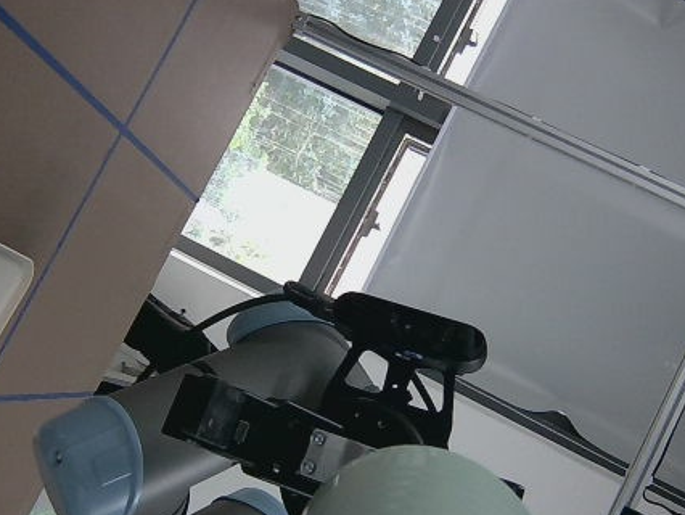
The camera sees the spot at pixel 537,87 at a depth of 2.756 m.
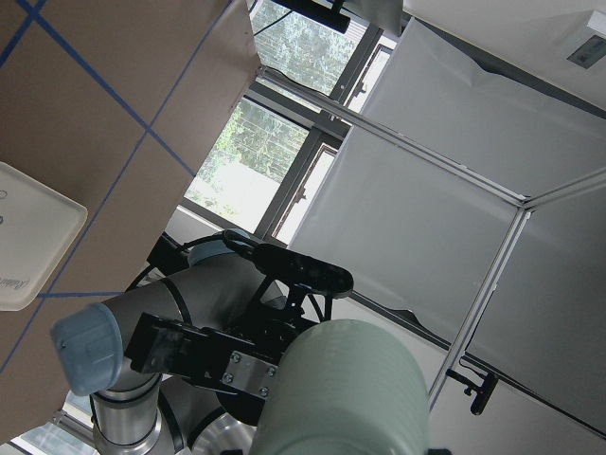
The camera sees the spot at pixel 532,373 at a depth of 2.541 m.
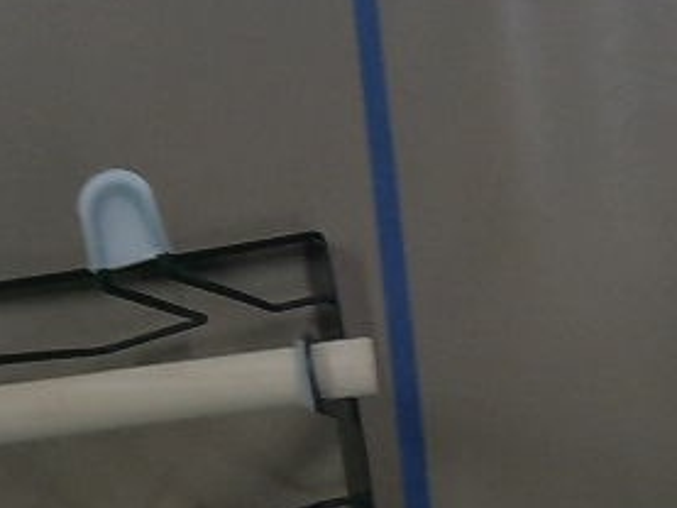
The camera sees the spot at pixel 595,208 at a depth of 0.448 m.
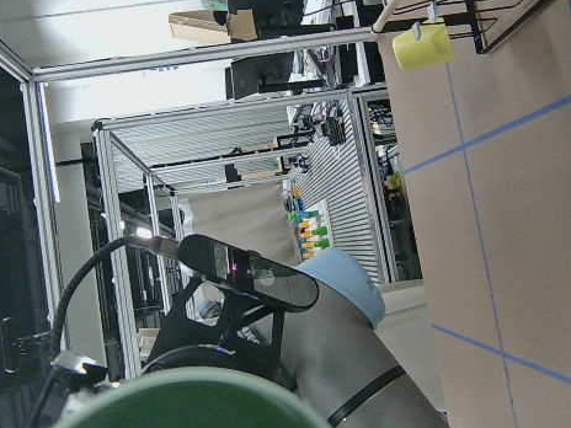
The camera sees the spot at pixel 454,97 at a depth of 1.103 m.
